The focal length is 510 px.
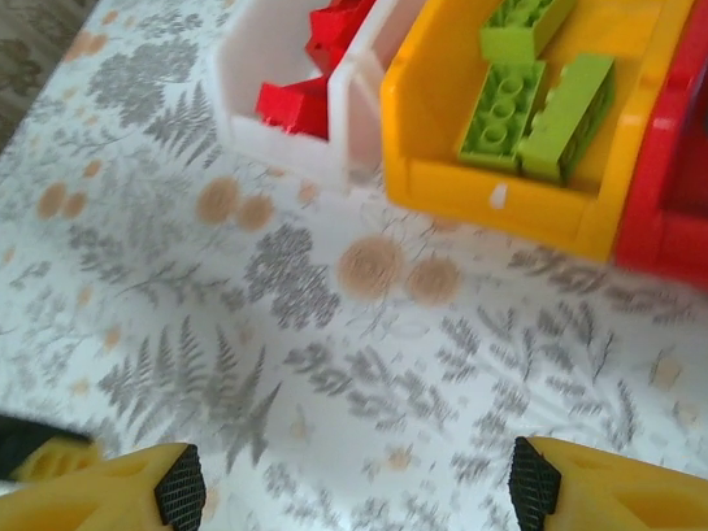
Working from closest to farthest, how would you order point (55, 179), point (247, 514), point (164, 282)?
point (247, 514)
point (164, 282)
point (55, 179)

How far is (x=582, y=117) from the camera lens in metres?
0.251

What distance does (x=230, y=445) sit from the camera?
30.3 cm

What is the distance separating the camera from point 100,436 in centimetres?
35.0

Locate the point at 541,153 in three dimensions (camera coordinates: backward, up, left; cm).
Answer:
(-25.1, 5.5, -9.3)

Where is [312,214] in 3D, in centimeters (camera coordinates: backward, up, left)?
(-34.3, 3.4, 2.8)

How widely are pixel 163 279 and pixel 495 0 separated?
0.965 feet

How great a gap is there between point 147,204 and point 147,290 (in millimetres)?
81

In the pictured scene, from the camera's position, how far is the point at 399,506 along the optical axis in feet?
0.819

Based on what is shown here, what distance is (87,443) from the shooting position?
0.222 meters

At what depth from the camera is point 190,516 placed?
8.7 centimetres

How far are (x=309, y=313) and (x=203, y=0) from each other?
0.375 meters

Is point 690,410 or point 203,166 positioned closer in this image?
point 690,410

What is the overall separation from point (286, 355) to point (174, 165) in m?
0.212

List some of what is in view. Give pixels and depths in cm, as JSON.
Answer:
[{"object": "bins", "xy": [503, 196], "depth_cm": 24.4}]

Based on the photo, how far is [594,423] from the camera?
22.8cm

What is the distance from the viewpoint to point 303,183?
0.357m

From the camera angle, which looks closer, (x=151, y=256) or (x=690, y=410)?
(x=690, y=410)
